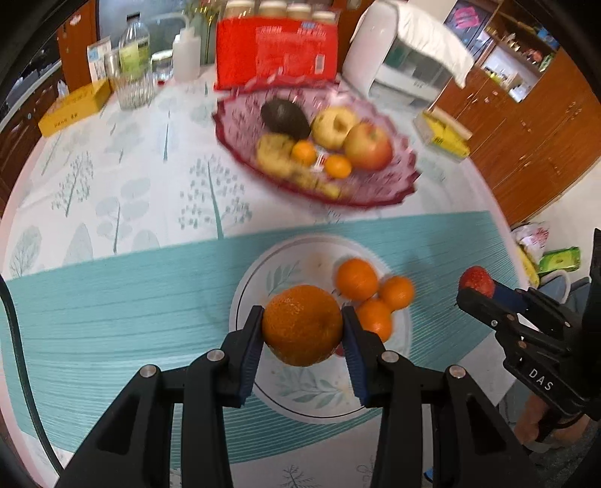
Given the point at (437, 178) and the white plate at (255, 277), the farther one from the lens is the point at (437, 178).
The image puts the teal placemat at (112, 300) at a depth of 177 millimeters.
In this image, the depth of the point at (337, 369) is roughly 209 millimeters.
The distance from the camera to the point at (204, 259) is 222 millimeters.
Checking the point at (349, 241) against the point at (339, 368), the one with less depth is the point at (339, 368).
